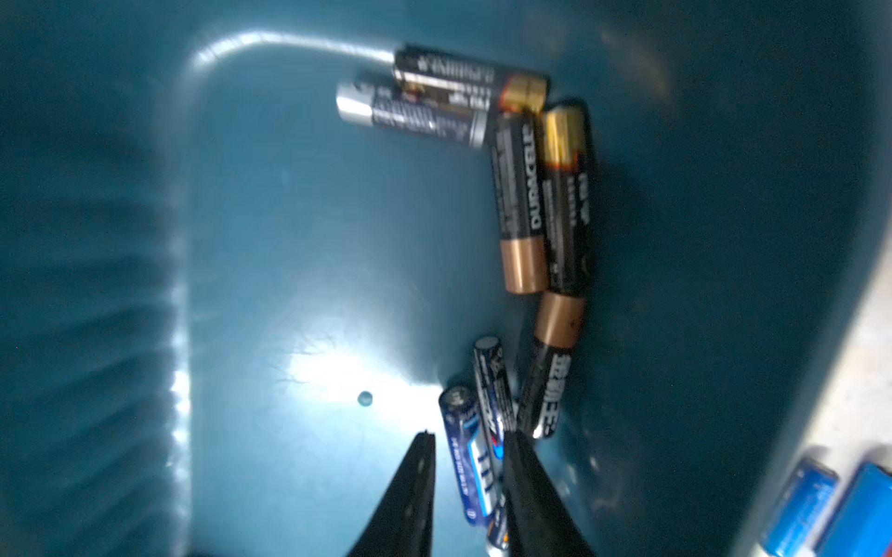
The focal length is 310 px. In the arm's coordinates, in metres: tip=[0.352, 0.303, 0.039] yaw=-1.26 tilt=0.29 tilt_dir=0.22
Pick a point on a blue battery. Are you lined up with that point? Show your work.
Blue battery: at (464, 453)
Spot straight below the gripper: (455, 430)
Gap right in the image: about 0.003 m
Gap up in the image: about -0.008 m
Image right, in the arm's axes = (cos(yaw), sin(yaw)) = (cos(-1.26), sin(-1.26)) = (0.306, -0.952)
Image up, in the arm's axes = (-sin(yaw), cos(yaw)) = (0.952, 0.306)
Move = gap right * image right + gap up * image up = 0.003 * (0.306, -0.952) + (-0.008) * (0.952, 0.306) = (-0.007, -0.005) m
Target = tip + move = (0.352, 0.303) + (-0.007, -0.005) = (0.345, 0.298) m
Distance to move = sqrt((-0.007)^2 + (-0.005)^2) = 0.009 m
Lined up (within 0.02 m)? 0.009 < 0.02, so yes
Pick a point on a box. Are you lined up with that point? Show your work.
Box: at (290, 241)
Spot straight below the gripper: (455, 430)
Gap right in the image: about -0.055 m
Gap up in the image: about 0.059 m
Image right, in the arm's axes = (cos(yaw), sin(yaw)) = (cos(-1.26), sin(-1.26)) = (0.306, -0.952)
Image up, in the arm's axes = (-sin(yaw), cos(yaw)) = (0.952, 0.306)
Move = gap right * image right + gap up * image up = -0.055 * (0.306, -0.952) + 0.059 * (0.952, 0.306) = (0.039, 0.070) m
Target = tip + move = (0.352, 0.303) + (0.039, 0.070) = (0.391, 0.373) m
Distance to move = sqrt(0.039^2 + 0.070^2) = 0.080 m
Lined up (within 0.02 m)? 0.080 >= 0.02, so no
